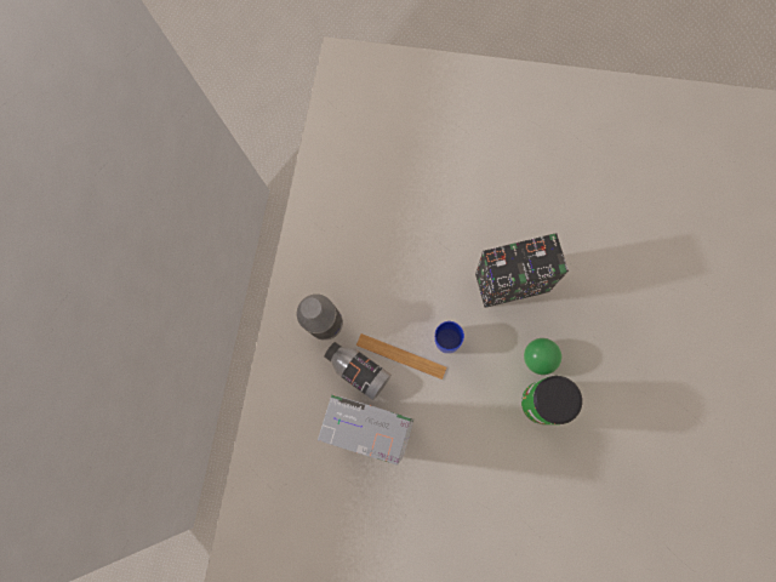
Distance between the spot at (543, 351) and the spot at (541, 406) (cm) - 11 centimeters
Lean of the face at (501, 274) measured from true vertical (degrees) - 90 degrees
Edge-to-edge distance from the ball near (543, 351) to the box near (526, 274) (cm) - 7 centimeters
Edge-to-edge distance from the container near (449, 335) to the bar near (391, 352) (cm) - 2 centimeters
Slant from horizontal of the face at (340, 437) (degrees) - 0 degrees
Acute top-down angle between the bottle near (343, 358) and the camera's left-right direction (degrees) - 36 degrees
